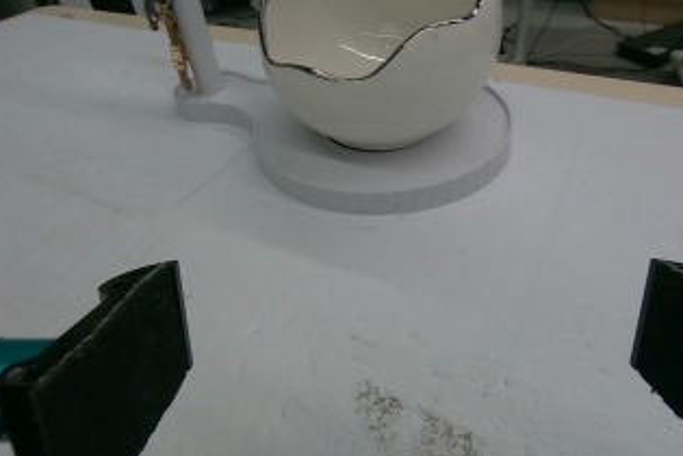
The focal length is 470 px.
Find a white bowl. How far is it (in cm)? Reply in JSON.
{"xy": [413, 40], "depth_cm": 21.2}
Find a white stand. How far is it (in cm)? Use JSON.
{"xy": [341, 179], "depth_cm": 26.5}
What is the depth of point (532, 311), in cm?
20.8
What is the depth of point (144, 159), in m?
0.32
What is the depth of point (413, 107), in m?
0.24
